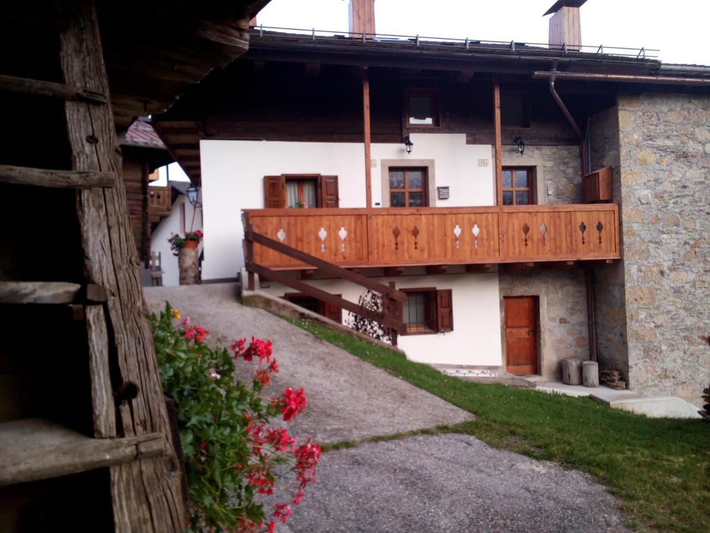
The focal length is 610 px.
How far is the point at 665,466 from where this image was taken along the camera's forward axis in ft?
20.5

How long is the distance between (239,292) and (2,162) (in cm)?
958

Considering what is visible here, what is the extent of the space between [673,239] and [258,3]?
43.9ft

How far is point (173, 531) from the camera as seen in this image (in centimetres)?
183

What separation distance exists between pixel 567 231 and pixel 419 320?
12.2 feet

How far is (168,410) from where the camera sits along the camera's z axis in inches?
79.8

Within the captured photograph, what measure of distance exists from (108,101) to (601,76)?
12.8m

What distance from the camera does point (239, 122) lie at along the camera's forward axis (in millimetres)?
13156

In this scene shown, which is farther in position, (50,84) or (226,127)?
(226,127)

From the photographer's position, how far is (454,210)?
12.4 meters

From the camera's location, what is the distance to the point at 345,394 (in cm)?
803

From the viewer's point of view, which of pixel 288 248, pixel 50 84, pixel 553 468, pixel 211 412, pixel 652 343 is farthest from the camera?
pixel 652 343

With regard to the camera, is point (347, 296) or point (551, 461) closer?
point (551, 461)

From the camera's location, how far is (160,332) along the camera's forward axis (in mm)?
2975

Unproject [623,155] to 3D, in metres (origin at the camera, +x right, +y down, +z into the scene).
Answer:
(5.89, -2.44, 13.44)

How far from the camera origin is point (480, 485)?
5.57 metres

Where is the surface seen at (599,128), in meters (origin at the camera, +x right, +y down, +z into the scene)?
(5.69, -3.20, 14.22)

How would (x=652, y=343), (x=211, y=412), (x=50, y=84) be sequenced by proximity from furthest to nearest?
1. (x=652, y=343)
2. (x=211, y=412)
3. (x=50, y=84)

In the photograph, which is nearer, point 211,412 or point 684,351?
point 211,412

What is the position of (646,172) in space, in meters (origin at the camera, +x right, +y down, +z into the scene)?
(6.44, -2.07, 13.52)

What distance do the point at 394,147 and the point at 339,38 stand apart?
2735 millimetres

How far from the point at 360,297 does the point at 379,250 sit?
122 cm

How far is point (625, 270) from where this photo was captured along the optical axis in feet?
43.7
